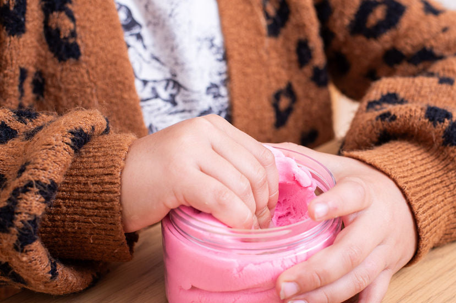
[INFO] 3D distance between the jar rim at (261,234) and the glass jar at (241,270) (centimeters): 2
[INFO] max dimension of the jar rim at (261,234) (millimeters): 76
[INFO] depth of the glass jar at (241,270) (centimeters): 34
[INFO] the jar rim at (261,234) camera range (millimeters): 343
